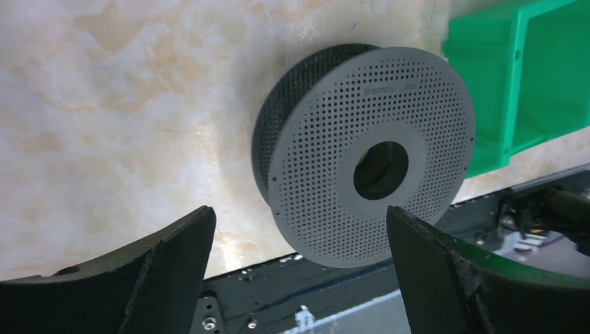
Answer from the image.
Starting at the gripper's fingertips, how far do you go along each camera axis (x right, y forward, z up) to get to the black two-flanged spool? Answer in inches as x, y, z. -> 2.0, 3.3, 1.9
